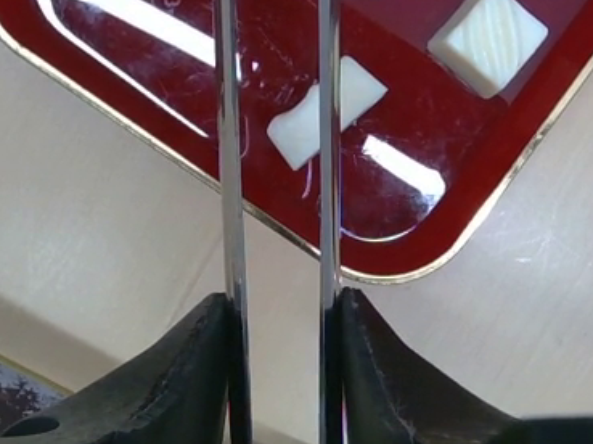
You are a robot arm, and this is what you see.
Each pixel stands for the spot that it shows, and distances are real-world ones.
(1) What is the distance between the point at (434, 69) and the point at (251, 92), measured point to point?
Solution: 59 millimeters or so.
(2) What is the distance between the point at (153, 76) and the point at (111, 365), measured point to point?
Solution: 98 millimeters or so.
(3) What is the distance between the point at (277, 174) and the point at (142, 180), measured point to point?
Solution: 44 millimeters or so.
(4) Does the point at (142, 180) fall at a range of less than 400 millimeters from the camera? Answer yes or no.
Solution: yes
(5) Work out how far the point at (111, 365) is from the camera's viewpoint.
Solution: I'd estimate 217 millimeters.
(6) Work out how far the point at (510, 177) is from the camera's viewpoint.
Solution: 192 millimeters or so.
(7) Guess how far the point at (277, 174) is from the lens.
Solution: It's roughly 205 millimeters from the lens.
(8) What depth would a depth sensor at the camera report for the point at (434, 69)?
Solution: About 204 millimeters from the camera.
